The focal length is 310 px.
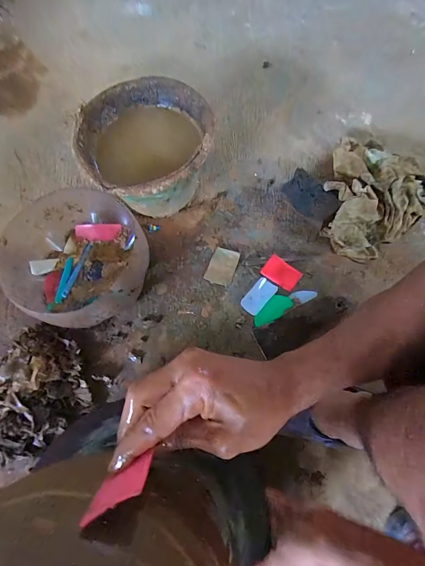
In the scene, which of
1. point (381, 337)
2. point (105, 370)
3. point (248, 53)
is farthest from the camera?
point (248, 53)

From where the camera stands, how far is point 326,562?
0.337 metres

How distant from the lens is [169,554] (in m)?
0.201

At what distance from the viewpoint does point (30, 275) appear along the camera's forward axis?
600 mm

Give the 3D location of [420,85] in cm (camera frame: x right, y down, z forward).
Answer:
(53.6, -51.0, 79.0)

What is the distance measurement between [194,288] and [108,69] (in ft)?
2.860

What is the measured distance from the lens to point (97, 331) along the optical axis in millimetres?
585

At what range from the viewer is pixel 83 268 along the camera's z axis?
61.7cm

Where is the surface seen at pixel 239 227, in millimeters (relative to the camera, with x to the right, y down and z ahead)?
(59, -121, 661)

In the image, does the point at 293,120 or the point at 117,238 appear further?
the point at 293,120

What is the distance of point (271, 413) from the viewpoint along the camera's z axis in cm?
23.1

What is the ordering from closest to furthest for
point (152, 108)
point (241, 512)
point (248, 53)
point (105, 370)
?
1. point (241, 512)
2. point (105, 370)
3. point (152, 108)
4. point (248, 53)

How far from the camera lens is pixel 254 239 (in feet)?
2.122

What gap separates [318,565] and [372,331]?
0.901ft

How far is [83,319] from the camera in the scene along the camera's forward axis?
510 millimetres

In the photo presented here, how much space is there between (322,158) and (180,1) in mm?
809

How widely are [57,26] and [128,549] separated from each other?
1.331 meters

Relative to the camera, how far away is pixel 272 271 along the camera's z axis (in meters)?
0.616

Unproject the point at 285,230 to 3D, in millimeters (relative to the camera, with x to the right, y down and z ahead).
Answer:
(154, -111, 649)

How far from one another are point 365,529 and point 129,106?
30.82 inches

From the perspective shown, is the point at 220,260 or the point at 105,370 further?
the point at 220,260

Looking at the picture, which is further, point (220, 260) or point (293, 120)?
point (293, 120)

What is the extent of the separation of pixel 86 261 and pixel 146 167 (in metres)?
0.241
